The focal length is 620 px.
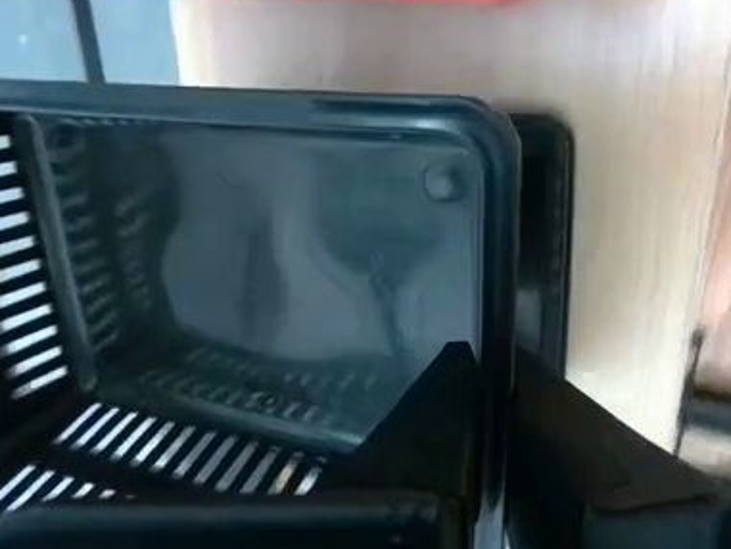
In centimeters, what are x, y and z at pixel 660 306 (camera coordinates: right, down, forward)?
(9.1, 1.0, 18.4)

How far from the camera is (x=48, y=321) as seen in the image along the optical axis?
0.665ft

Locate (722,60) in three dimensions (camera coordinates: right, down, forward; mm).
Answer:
(93, -56, 152)

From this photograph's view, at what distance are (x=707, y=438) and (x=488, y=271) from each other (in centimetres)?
31.2

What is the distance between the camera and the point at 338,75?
21.4cm

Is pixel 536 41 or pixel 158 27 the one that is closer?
pixel 536 41

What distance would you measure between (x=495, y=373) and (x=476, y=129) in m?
0.034

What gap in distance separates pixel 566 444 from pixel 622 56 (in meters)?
0.135

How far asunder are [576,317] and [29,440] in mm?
173

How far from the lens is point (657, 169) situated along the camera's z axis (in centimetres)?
17.0

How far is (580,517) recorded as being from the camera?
58mm

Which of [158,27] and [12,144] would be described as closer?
[12,144]

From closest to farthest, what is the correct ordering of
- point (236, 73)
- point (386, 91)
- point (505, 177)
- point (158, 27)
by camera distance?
point (505, 177) → point (386, 91) → point (236, 73) → point (158, 27)

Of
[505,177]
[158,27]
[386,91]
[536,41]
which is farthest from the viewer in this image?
[158,27]

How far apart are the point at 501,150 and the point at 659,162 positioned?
0.115 m

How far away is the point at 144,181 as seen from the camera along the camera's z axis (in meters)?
0.185

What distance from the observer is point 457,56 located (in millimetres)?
190

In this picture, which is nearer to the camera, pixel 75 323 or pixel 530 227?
pixel 530 227

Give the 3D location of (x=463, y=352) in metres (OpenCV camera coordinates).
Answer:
(0.016, 0.013, 0.100)

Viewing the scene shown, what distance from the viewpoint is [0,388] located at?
7.57 inches

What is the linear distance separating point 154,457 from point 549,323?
4.83 inches

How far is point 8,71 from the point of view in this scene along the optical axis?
197.1 centimetres

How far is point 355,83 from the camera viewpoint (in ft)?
0.695
